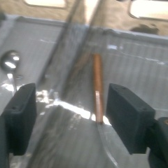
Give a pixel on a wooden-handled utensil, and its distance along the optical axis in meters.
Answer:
[98, 92], 0.210 meters

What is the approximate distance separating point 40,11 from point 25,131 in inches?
10.26

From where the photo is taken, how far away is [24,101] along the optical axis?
0.073m

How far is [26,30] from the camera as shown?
281 millimetres

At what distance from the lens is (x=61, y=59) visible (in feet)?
0.604

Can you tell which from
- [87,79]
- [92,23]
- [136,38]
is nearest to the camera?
[92,23]

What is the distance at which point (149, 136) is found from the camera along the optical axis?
0.075 meters

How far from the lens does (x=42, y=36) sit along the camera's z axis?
10.71 inches

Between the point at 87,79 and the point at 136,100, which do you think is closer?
the point at 136,100

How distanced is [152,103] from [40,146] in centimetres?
15.2

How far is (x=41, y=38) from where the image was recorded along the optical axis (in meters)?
0.270

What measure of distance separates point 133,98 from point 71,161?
14.1cm

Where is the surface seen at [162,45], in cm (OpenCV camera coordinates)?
(11.2, -5.6, 24.4)

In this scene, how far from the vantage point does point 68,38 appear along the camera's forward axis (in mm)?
191

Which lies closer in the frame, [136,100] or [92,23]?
[136,100]

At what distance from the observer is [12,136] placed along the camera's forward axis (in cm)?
6.6

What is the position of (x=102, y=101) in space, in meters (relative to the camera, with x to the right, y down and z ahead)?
(0.023, 0.024, 0.208)

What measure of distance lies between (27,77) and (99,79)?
115mm
